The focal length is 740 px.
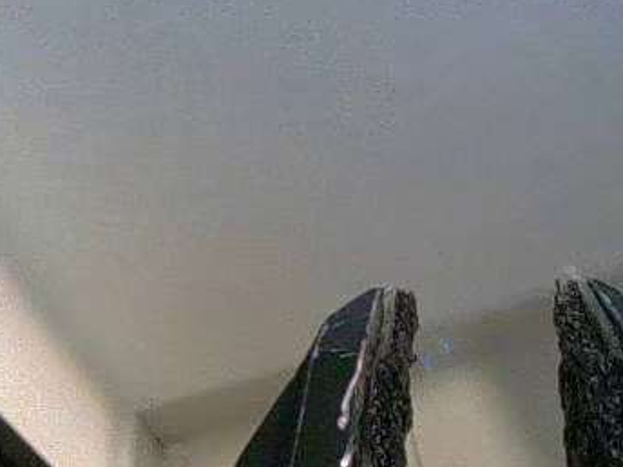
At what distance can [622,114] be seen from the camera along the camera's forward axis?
2.746 ft

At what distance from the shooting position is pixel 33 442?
32.13 inches

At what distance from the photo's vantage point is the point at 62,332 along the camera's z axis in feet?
3.02

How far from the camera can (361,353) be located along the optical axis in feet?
0.28

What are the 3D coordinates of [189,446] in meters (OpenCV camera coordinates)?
(-0.170, 0.299, 1.064)

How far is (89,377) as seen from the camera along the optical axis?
0.96 m

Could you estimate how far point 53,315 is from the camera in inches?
35.82

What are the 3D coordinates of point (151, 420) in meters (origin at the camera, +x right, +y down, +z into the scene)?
(-0.217, 0.256, 1.042)

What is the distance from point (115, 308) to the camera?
922 millimetres

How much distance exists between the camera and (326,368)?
84 millimetres

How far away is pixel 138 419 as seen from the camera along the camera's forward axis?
40.42 inches
